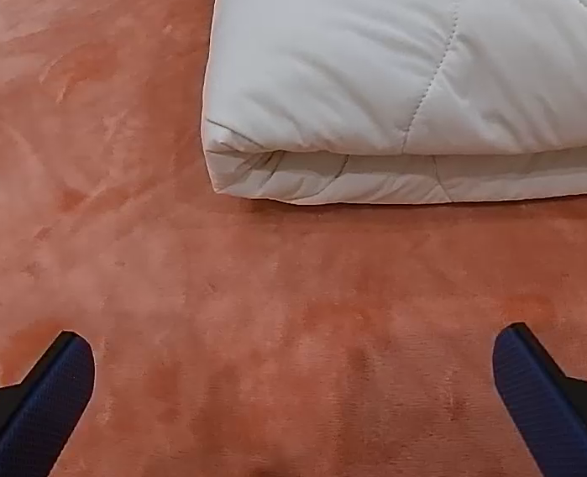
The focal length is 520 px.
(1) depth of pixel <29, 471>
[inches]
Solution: 3.0 in
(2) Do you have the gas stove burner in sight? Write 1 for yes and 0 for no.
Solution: 0
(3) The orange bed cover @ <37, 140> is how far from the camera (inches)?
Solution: 10.5 in
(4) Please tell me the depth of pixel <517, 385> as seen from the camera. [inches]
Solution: 3.8 in
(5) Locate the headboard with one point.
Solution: I don't see the headboard anywhere in the frame.
